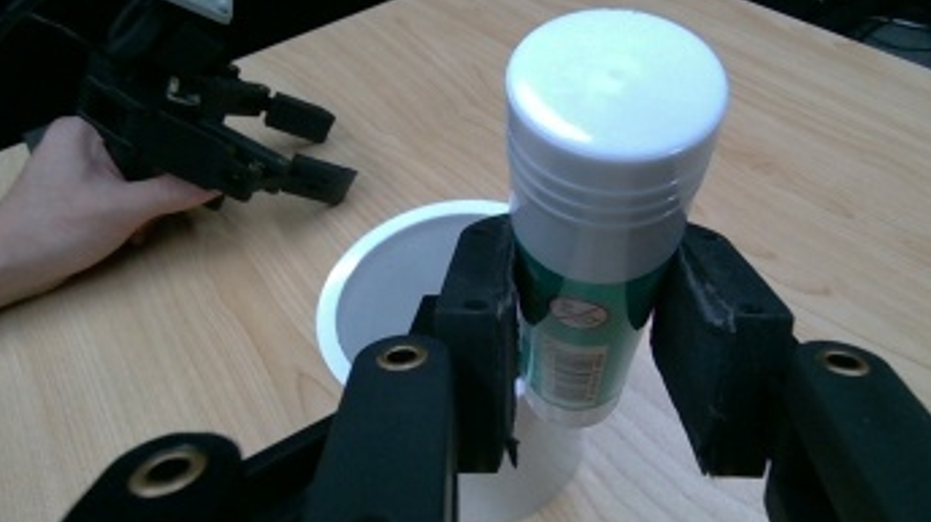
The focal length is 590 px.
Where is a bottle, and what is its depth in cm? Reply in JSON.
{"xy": [604, 236], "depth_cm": 7.6}
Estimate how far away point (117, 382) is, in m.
0.28
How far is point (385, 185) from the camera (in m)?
0.37
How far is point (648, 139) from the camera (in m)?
0.07
